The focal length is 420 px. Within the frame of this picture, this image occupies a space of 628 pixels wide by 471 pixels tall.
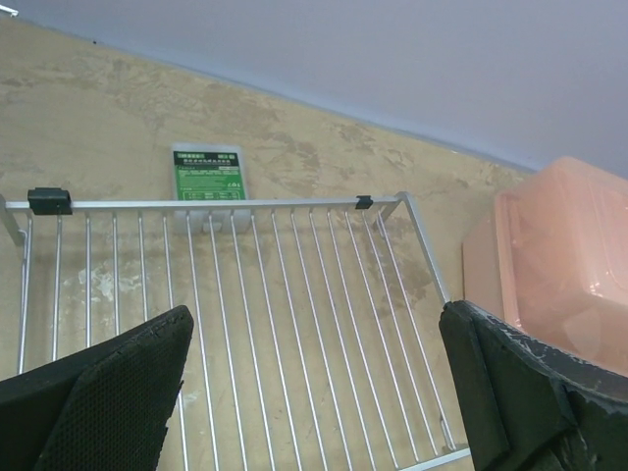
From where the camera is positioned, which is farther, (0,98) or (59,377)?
(0,98)

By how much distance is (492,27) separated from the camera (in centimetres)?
58.0

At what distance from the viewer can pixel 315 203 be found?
50.5 centimetres

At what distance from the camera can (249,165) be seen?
583mm

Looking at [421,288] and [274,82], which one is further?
[274,82]

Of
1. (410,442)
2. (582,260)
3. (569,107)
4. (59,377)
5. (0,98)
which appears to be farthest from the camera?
(569,107)

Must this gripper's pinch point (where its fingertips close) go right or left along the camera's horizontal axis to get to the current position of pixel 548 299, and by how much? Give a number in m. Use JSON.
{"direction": "right", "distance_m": 0.236}

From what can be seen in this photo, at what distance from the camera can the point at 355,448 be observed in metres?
0.437

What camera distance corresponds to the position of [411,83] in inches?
26.19

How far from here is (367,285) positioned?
54.3cm

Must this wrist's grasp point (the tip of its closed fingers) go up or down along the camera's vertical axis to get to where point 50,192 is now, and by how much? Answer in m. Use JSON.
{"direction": "up", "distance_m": 0.064}

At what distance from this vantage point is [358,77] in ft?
2.163

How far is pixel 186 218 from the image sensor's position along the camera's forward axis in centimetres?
47.3

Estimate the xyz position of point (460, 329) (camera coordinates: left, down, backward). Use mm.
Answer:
(-45, 29, -125)

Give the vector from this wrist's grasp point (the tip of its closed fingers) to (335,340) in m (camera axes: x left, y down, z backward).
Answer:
(-0.022, 0.096, -0.345)

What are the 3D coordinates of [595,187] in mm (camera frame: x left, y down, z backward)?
(-315, -53, -448)

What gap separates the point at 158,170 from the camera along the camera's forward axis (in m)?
0.537

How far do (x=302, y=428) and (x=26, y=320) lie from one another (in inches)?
11.19

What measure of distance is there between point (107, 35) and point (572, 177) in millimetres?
641

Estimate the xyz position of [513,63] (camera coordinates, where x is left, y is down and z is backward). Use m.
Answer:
(-0.307, -0.264, -0.624)

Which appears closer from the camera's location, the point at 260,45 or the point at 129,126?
the point at 129,126

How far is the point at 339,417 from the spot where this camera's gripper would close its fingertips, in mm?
344

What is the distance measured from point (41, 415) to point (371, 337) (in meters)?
0.459

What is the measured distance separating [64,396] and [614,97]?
2.754ft

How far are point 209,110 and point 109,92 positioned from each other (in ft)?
0.417

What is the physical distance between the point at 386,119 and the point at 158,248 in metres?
0.432

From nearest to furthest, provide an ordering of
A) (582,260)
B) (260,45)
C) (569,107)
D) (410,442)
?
(582,260) → (410,442) → (260,45) → (569,107)
